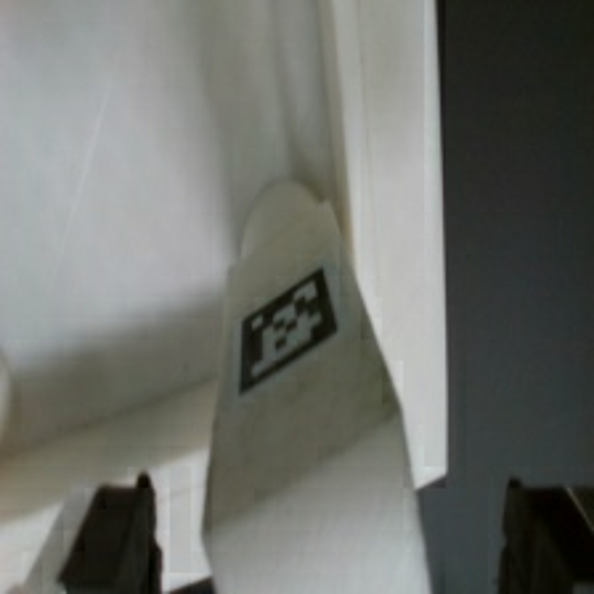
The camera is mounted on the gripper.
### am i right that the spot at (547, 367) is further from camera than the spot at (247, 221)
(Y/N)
Y

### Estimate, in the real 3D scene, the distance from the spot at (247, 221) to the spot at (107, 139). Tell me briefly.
Straight line: 0.05 m.

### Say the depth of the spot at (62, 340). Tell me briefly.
0.14 m or so.

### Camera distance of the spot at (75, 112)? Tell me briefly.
Close to 0.13 m.

